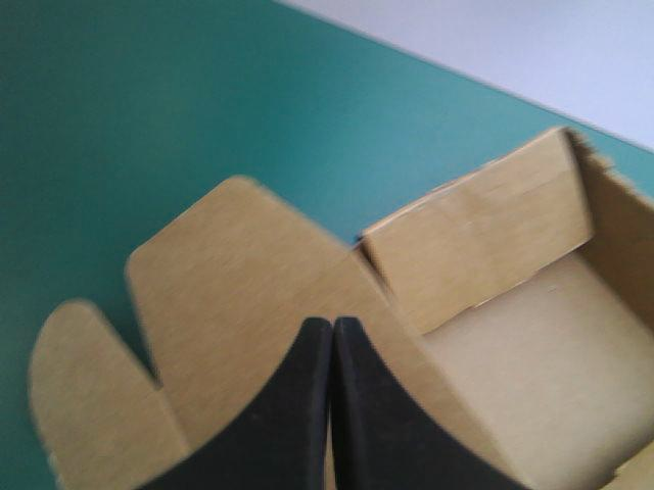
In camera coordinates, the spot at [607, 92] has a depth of 0.556 m.
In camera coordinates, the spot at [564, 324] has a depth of 0.424 m.
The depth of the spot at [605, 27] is 0.601 m.
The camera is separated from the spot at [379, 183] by 0.497 m.
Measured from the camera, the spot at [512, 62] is 0.572 m away.
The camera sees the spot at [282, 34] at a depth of 0.580 m.
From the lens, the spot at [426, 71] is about 0.561 m away.
